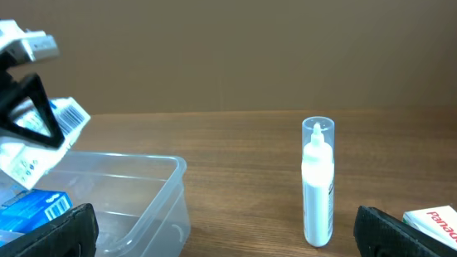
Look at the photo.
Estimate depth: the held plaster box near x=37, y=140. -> 26.4 centimetres
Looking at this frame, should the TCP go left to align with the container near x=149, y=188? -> Yes
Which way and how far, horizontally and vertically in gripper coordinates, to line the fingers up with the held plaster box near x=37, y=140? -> Left: 19.5 centimetres and down: 5.8 centimetres
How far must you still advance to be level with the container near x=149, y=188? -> 20.1 centimetres
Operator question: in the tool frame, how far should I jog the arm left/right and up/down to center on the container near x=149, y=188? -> Left: 10.7 centimetres and down: 15.0 centimetres
